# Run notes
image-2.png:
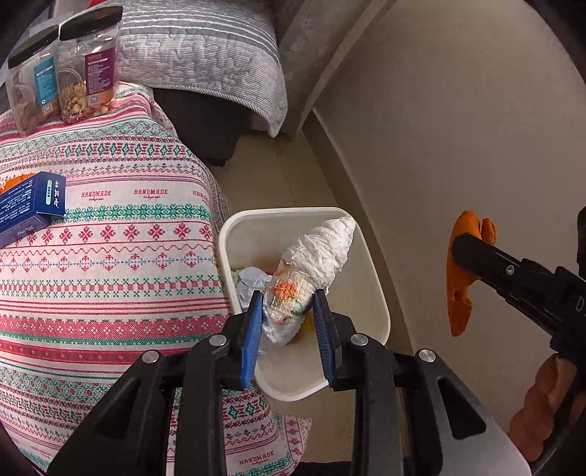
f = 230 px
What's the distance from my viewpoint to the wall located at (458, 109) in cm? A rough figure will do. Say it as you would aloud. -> Thirty-five centimetres
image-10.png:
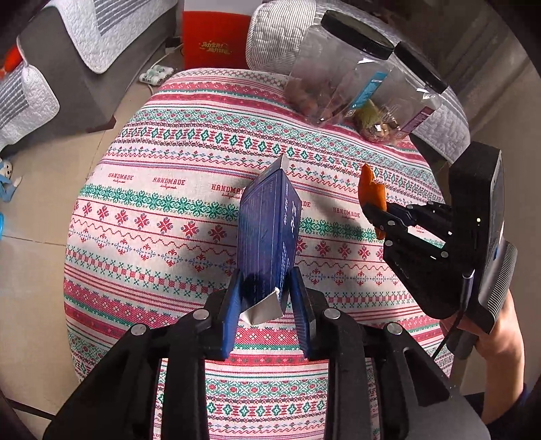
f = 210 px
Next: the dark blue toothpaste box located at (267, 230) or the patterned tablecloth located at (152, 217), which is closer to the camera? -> The dark blue toothpaste box
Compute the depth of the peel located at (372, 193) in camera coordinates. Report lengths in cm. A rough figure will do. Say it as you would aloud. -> Nineteen centimetres
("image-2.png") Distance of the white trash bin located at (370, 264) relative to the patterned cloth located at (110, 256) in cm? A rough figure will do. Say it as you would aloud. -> Thirty-four centimetres
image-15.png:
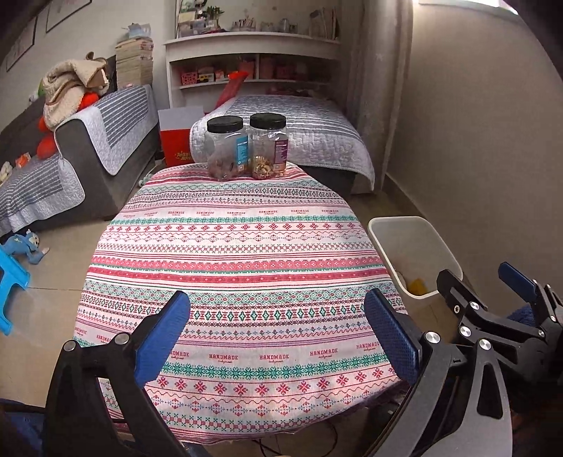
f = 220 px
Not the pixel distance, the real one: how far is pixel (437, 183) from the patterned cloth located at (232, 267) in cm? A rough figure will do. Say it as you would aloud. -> Eighty-four centimetres
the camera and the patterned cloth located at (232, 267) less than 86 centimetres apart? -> Yes
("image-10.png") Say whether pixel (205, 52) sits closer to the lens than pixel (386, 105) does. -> No
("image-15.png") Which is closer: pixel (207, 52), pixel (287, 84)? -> Pixel (207, 52)
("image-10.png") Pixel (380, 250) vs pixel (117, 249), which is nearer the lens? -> Pixel (117, 249)
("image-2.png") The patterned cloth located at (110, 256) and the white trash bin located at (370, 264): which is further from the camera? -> The white trash bin
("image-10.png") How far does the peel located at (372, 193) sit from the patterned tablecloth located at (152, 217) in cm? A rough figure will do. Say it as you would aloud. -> Twenty-three centimetres
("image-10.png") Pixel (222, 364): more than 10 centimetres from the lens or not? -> Yes
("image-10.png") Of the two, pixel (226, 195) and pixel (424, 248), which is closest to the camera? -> Pixel (424, 248)
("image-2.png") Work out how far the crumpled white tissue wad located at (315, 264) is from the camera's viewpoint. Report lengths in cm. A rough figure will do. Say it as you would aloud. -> Eleven centimetres
